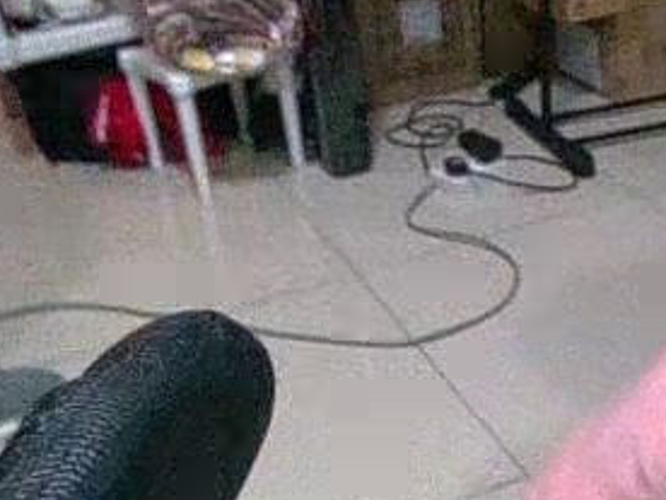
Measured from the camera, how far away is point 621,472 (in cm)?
85.3

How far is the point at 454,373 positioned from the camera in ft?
4.560

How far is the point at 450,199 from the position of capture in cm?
187.1

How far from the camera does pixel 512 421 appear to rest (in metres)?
1.275

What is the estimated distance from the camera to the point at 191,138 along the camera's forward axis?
193.6 centimetres

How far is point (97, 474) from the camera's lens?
0.234 ft

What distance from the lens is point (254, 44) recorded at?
6.115 feet

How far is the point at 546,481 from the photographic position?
1002mm

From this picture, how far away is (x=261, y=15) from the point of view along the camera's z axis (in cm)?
186.6
